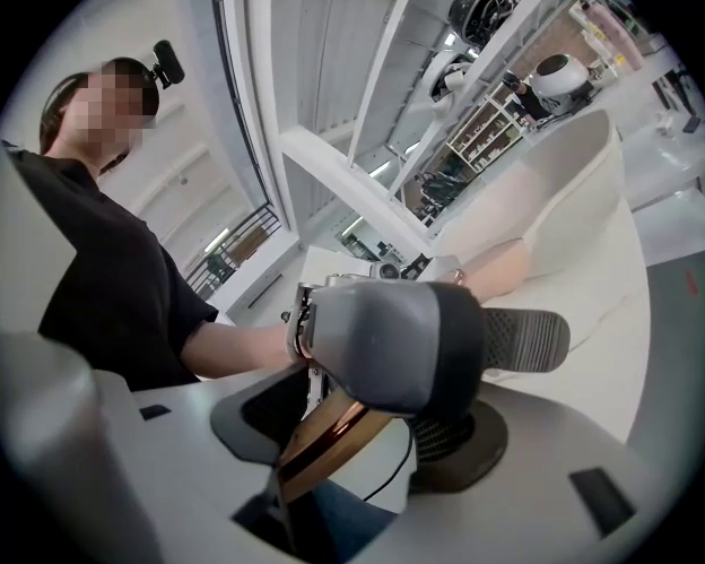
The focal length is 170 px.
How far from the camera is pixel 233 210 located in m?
5.376

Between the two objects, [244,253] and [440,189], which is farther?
[244,253]

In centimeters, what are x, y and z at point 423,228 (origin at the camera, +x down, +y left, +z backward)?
(-43.6, -57.7, -130.6)

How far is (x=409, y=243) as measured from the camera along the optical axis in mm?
1302

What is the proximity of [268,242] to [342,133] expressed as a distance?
2.608 m

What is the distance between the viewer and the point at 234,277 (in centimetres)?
326.2

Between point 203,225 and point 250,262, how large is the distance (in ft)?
11.492

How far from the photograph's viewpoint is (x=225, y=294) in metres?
3.168

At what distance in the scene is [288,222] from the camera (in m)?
3.234

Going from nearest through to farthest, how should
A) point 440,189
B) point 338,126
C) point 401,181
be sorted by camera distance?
point 401,181
point 440,189
point 338,126

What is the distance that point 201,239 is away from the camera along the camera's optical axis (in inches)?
191.07

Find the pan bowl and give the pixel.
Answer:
(557, 206)

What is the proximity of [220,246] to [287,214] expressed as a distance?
197.0cm

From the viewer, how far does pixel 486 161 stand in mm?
3573

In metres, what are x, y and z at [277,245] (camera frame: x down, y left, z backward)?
(-0.789, 1.641, -3.522)

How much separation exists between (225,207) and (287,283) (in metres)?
3.980

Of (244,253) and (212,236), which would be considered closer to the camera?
(244,253)

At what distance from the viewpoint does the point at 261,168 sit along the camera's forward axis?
1.821 meters
